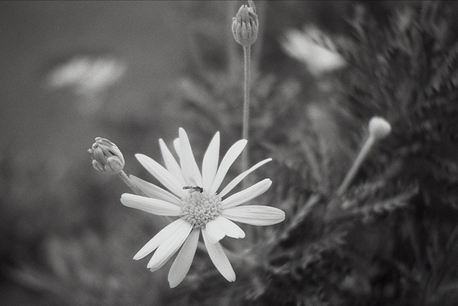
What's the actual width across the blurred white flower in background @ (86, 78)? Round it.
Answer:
Probably around 5 centimetres.
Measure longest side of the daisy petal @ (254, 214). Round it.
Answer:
Looks like 2 centimetres.
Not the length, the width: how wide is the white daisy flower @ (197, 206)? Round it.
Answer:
Around 5 centimetres, I'd say.
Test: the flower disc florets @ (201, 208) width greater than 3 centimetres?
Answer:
No
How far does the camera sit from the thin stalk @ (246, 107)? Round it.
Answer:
It's roughly 20 centimetres from the lens.
